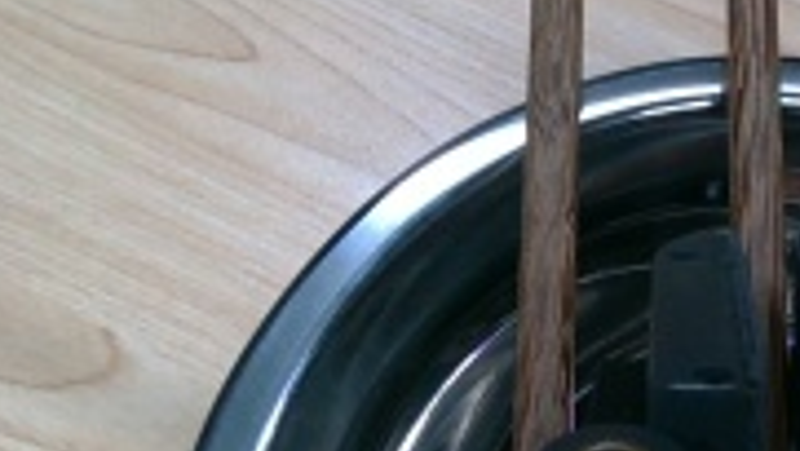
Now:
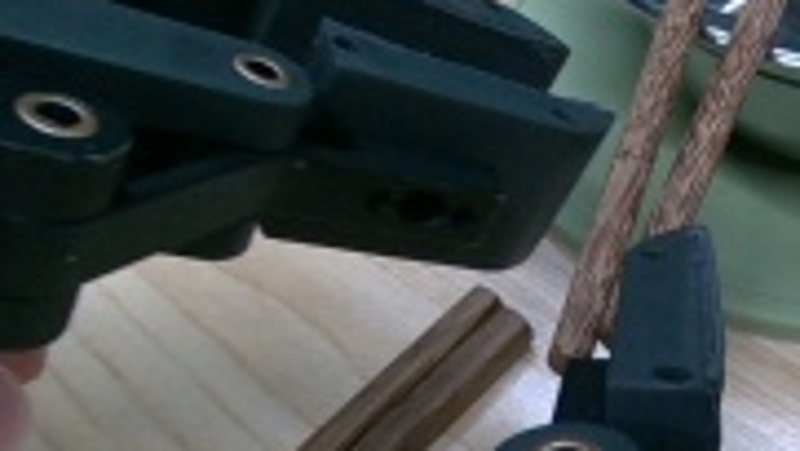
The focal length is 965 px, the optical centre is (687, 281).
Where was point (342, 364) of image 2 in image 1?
out of view
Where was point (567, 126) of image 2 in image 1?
moved
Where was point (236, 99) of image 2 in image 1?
moved
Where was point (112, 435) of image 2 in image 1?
out of view
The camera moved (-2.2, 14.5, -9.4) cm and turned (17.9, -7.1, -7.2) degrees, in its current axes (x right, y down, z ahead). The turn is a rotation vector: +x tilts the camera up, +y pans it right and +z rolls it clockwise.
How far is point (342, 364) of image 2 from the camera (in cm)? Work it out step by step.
Match in image 1: out of view, so can't triangulate
Depth by eye ≈ 16.8 cm
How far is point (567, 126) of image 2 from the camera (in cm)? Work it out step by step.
Match in image 1: it moved, so can't triangulate
Depth by eye ≈ 11.7 cm
